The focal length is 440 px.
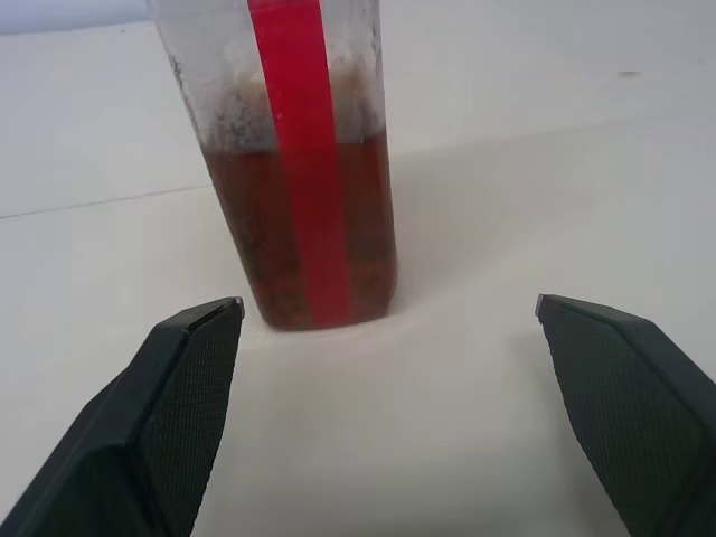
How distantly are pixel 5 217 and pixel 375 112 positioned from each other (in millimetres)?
197

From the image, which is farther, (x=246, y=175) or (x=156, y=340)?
(x=246, y=175)

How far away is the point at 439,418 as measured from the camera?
0.103 metres

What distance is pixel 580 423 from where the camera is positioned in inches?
3.18

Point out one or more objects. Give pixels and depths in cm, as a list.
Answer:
- drink (302, 229): 11.2 cm

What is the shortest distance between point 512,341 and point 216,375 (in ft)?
0.247

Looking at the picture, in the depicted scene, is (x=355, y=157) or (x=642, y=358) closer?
(x=642, y=358)

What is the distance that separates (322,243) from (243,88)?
41 mm

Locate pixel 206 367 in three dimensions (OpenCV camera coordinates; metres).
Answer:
(-0.027, 0.017, 0.078)

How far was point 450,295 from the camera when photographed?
0.136 m

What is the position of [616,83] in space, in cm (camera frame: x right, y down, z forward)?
(14.2, -10.4, 24.1)

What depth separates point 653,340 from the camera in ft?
0.228

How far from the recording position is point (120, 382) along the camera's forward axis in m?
0.064

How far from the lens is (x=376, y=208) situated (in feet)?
0.371

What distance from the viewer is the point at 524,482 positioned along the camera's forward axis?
3.29 inches

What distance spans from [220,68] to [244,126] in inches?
0.49

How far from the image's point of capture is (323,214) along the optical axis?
11.0 cm
